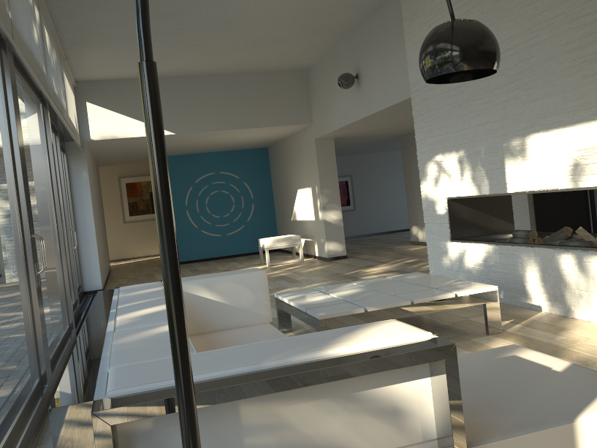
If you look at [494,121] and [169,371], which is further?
[494,121]

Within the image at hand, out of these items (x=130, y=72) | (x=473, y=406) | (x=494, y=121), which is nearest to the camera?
(x=473, y=406)

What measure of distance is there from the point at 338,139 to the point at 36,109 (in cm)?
623

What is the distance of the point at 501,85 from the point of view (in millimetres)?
4838

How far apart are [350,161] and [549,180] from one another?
10.8 m

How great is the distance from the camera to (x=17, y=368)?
10.4 feet

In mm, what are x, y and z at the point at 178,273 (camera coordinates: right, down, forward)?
(-164, 68, 895)

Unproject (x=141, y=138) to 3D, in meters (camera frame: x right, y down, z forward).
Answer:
(-2.36, -1.28, 9.80)

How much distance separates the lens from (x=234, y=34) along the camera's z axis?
7.70m

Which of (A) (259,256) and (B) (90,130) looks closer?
(B) (90,130)

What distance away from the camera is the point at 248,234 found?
13.5 metres

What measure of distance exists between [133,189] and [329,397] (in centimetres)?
1580

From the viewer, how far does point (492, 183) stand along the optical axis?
16.8 ft

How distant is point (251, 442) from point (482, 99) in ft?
14.0

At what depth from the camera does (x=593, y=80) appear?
3.89 metres

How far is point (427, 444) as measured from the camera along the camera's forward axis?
1.53 meters

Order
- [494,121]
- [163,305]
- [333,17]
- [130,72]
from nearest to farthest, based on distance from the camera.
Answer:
[163,305] → [494,121] → [333,17] → [130,72]

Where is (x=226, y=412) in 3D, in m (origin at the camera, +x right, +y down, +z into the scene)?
(-0.15, 0.40, 1.39)

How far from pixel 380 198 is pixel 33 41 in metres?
11.3

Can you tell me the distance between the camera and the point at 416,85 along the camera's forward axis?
623 centimetres

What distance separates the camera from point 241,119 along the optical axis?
32.7 feet

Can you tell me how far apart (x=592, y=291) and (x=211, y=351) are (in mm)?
3292

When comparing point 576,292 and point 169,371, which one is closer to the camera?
point 169,371
